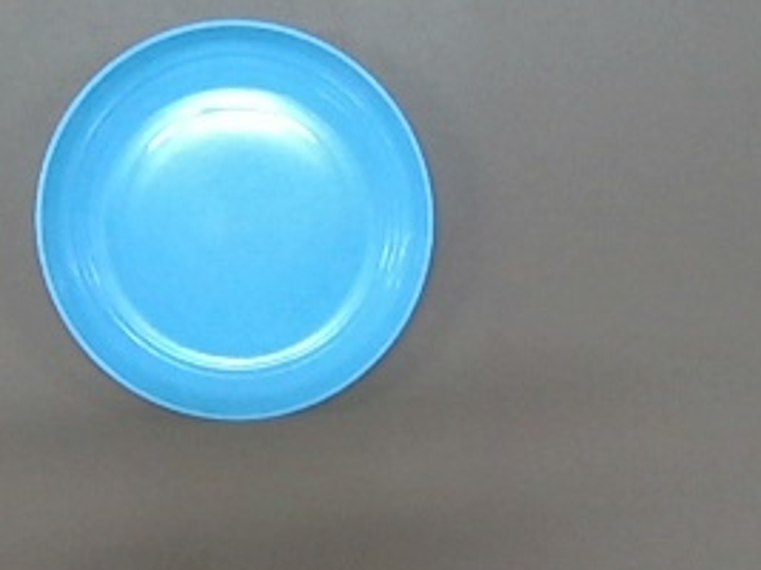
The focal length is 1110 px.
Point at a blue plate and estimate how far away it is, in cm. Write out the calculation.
Pixel: (232, 180)
Edge pixels: (235, 21), (235, 417)
Size in the image = 417 − 21 = 396 px
Physical size ≈ 19.7 cm
Depth = focal length × physical size / size in the image = 1110 × 19.7 / 396 = 55.2 cm
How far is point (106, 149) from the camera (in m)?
0.556
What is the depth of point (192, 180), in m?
0.562
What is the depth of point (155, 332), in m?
0.576
